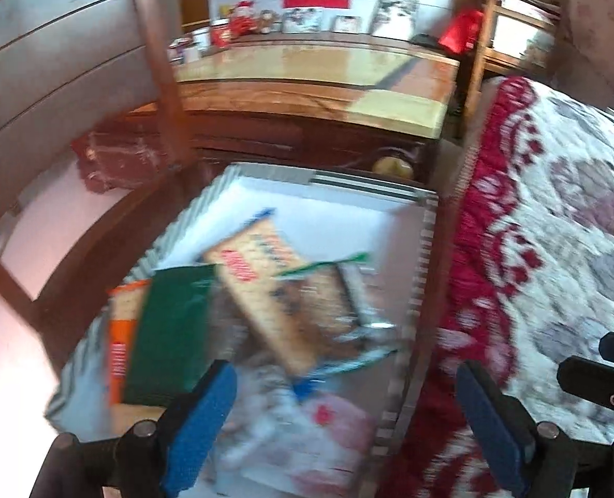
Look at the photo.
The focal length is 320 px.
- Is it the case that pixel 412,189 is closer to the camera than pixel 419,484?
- no
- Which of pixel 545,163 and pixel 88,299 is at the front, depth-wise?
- pixel 88,299
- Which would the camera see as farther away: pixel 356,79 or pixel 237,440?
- pixel 356,79
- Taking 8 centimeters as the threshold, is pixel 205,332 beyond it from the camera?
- yes
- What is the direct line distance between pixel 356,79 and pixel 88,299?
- about 68.4 centimeters
